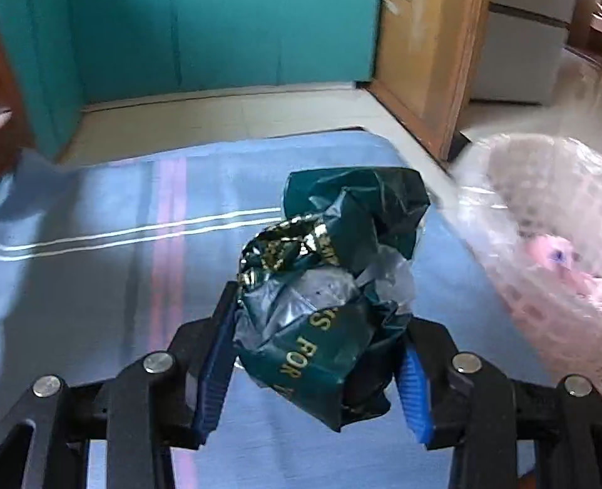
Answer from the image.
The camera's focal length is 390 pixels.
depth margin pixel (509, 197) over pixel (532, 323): 0.16 m
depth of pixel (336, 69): 1.55 m
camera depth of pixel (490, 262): 0.26 m
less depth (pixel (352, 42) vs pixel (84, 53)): Pixel (84, 53)
